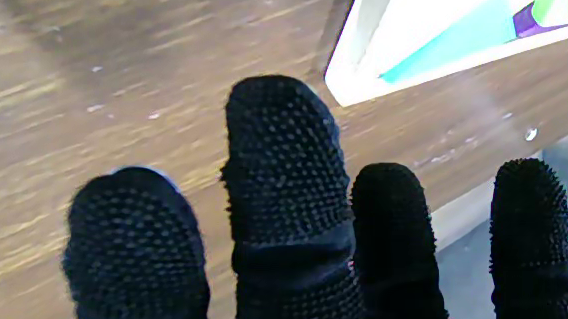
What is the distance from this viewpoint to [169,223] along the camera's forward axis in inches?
2.98

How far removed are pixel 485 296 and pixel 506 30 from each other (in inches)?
12.62

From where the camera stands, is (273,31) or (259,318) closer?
(259,318)

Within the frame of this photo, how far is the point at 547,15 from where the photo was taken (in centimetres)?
19.4

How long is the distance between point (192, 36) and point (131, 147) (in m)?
0.041

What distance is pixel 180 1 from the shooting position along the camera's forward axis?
125 mm

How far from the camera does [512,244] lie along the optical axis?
10.8cm

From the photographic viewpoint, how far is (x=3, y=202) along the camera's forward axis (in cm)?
15.3

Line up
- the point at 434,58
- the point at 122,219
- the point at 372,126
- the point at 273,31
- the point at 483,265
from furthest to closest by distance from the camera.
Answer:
the point at 483,265, the point at 372,126, the point at 434,58, the point at 273,31, the point at 122,219

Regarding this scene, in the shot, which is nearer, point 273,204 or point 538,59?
point 273,204

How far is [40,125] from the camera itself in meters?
0.135

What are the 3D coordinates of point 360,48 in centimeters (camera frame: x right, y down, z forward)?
(2.3, -3.2, 16.0)

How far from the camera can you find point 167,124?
0.523 feet

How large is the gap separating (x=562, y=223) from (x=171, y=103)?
4.00 inches

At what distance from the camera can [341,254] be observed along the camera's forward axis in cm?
7.9

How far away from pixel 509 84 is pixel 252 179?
23.9cm

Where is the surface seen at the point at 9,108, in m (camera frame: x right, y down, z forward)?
(-0.056, -0.010, 0.127)

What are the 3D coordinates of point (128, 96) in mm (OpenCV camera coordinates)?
(-36, -14, 142)

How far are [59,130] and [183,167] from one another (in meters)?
0.048

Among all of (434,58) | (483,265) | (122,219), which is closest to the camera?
(122,219)

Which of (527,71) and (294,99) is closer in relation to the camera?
(294,99)

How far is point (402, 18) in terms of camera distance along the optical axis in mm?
155

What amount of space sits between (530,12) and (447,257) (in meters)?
0.318
